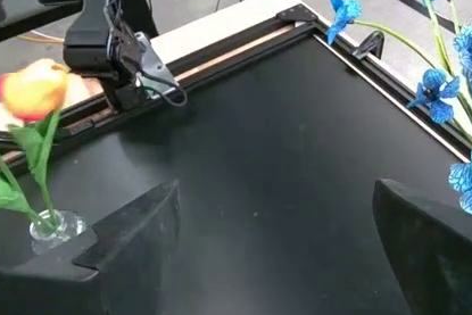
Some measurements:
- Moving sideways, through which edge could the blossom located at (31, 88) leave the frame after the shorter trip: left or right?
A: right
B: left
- B
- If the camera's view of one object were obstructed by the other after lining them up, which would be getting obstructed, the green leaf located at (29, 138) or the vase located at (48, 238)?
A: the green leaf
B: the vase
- B
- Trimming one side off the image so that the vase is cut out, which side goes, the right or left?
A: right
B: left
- B
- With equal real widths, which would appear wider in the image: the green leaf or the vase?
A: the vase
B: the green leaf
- B
